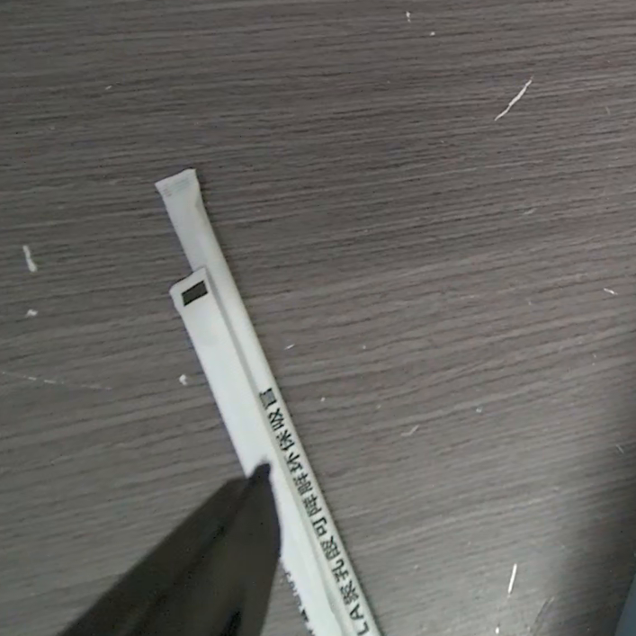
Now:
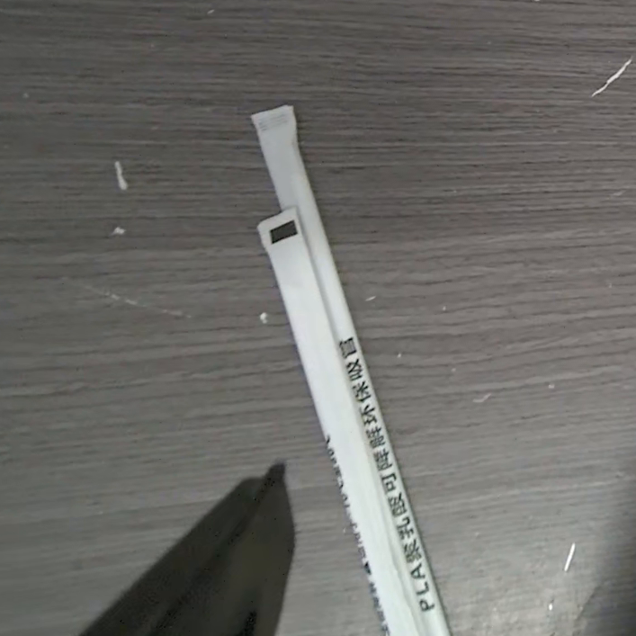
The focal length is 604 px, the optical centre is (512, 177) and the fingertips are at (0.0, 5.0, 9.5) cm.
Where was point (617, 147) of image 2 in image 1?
[525, 166]
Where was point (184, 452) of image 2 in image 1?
[113, 524]
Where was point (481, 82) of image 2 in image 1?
[383, 121]
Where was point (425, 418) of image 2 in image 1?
[353, 458]
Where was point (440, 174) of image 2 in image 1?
[349, 216]
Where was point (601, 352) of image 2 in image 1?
[526, 369]
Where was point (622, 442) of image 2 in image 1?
[556, 456]
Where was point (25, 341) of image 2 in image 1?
out of view
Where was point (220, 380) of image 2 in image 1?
[145, 446]
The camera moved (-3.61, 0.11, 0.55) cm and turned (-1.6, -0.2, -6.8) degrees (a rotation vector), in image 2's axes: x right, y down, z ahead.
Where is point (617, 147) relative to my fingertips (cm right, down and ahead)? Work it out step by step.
In image 1: (525, 166)
Lens distortion: small
Corrected for the turn = (525, 166) rotated by (1.6, 0.2, 6.8) degrees = (529, 151)
Disparity in x = 529 - 617 = -88 px
Pixels from centre = 529 - 512 = 17 px
Depth = (focal length * move right - pixels from centre * move ahead) / disparity = (604 * (-3.61) - 17 * 0.55) / (-88) = (-2180.44 - 9.35) / (-88) = -2189.79 / (-88) = 24.9 cm
Right of the camera = (x - centre x) * depth / focal length = (617 - 512) * 24.9 / 604 = 4.3 cm
Down from the camera = (y - centre y) * depth / focal length = (147 - 177) * 24.9 / 604 = -1.2 cm
Offset = (right, down, depth) - fingertips = (4.3, -1.2, 24.9) - (0.0, 5.0, 9.5) = (4.3, -6.2, 15.4) cm
Between the fingers? no
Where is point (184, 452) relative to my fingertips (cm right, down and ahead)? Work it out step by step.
In image 1: (113, 524)
Lens distortion: small
Corrected for the turn = (113, 524) rotated by (1.6, 0.2, 6.8) degrees = (85, 453)
Disparity in x = 85 - 184 = -99 px
Pixels from centre = 85 - 512 = -427 px
Depth = (focal length * move right - pixels from centre * move ahead) / disparity = (604 * (-3.61) - (-427) * 0.55) / (-99) = (-2180.44 - (-234.85)) / (-99) = -1945.59 / (-99) = 19.7 cm
Right of the camera ≈ -10.8 cm
Down from the camera ≈ 8.4 cm
Offset = (right, down, depth) - fingertips = (-10.8, 8.4, 19.7) - (0.0, 5.0, 9.5) = (-10.8, 3.4, 10.2) cm
Between the fingers? no
